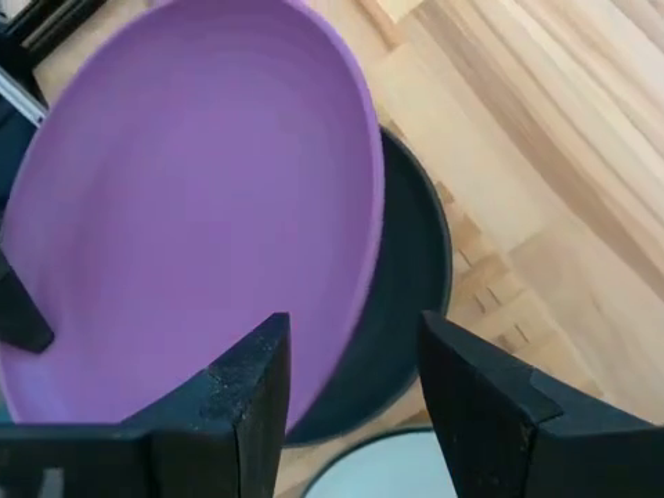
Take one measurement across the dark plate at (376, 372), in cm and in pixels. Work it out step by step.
True span ≈ 13.8 cm
Edges: (348, 432), (427, 177)
Apparent span = √((427 − 348)² + (432 − 177)²) = 267 px
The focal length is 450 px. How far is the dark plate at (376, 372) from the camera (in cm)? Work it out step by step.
Distance = focal length × true span / apparent span = 450 × 13.8 / 267 = 23.3 cm
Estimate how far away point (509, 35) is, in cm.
44.4
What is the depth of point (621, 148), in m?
0.402
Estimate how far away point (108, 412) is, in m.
0.192
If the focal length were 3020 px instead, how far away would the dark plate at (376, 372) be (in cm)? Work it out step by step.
Distance = focal length × true span / apparent span = 3020 × 13.8 / 267 = 156.1 cm
